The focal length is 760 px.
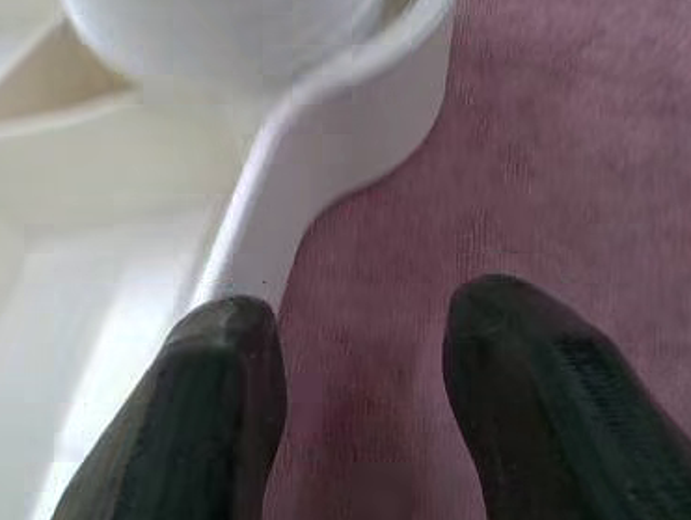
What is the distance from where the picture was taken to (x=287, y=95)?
0.391 feet

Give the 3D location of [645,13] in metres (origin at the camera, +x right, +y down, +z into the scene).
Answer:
(0.060, -0.050, 0.156)

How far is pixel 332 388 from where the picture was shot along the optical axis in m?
0.131

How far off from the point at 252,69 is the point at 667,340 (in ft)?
0.261

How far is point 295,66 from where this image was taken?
0.394 ft

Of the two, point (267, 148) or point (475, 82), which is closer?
point (267, 148)

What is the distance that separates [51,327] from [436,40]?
0.288 feet

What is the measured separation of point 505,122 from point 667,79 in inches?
1.24

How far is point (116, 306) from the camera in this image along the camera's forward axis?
14.0cm

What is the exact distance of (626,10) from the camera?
0.158m

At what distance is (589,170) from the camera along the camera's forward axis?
142mm

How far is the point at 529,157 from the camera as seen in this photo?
0.475ft

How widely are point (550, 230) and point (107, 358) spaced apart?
0.083m

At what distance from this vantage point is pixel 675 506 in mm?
61

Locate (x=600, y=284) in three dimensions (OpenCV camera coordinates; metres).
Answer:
(0.043, 0.004, 0.132)

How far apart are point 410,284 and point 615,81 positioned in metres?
0.058

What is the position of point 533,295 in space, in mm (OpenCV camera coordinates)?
(21, 4, 87)

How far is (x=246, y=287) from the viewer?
112mm

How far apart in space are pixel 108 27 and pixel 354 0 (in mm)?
39
